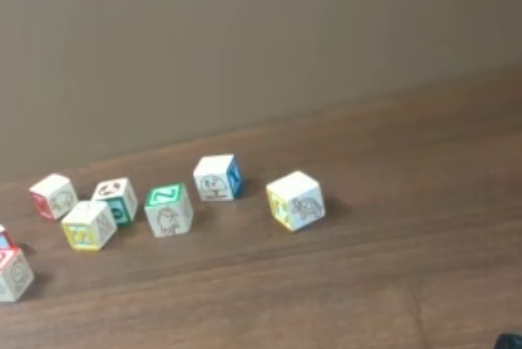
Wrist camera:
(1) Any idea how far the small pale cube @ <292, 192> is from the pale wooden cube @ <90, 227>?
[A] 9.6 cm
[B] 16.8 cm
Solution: [B] 16.8 cm
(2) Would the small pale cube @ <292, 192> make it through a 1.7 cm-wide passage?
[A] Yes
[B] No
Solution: [B] No
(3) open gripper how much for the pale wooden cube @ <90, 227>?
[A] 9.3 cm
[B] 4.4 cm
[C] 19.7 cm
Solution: [B] 4.4 cm
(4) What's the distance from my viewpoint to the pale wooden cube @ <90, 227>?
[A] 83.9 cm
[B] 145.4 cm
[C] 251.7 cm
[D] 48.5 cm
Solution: [D] 48.5 cm
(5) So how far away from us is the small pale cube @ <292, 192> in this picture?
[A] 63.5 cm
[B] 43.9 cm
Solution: [B] 43.9 cm
